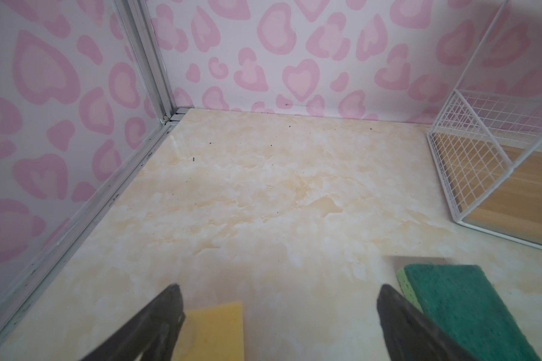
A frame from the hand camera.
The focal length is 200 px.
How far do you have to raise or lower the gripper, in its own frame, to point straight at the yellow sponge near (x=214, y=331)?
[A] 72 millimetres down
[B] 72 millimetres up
[A]

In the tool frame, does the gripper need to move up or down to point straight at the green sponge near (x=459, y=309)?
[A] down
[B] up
[A]

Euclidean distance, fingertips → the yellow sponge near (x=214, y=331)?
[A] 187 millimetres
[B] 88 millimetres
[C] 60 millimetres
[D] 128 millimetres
[B]

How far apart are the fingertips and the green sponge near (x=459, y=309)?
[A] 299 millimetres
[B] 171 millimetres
[B]

